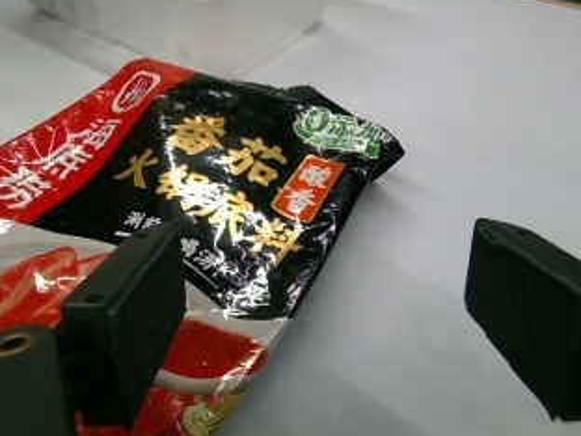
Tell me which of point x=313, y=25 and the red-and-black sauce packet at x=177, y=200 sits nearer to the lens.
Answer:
red-and-black sauce packet at x=177, y=200
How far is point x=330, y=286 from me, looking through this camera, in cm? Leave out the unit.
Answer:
15.8
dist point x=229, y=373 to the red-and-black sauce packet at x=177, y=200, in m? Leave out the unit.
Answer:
0.063
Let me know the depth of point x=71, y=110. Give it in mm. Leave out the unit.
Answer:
183
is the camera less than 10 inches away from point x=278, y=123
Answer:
Yes.
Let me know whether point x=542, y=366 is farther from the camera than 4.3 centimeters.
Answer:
Yes.
